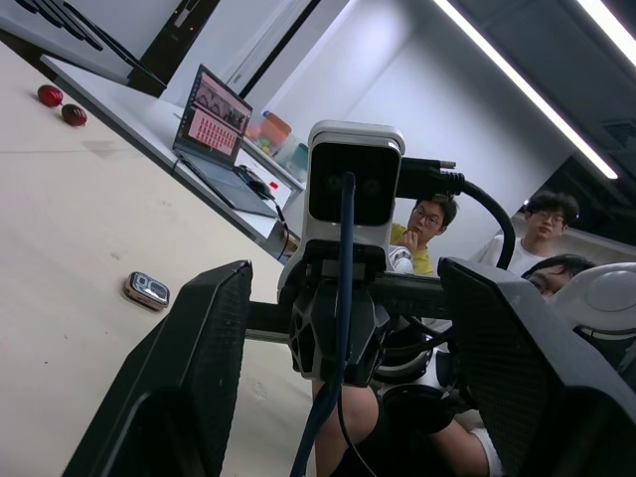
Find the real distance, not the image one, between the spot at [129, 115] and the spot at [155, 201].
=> I'd say 487mm.
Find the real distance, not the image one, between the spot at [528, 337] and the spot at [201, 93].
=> I'd say 1007mm.
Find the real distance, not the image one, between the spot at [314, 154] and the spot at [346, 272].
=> I'd say 85mm.
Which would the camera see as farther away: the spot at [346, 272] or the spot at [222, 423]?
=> The spot at [346, 272] is the more distant one.
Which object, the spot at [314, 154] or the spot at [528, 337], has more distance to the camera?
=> The spot at [314, 154] is farther.
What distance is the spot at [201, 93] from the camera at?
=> Roughly 947mm from the viewpoint.
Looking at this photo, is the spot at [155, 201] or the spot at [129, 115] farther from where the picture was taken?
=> The spot at [129, 115] sits farther back.
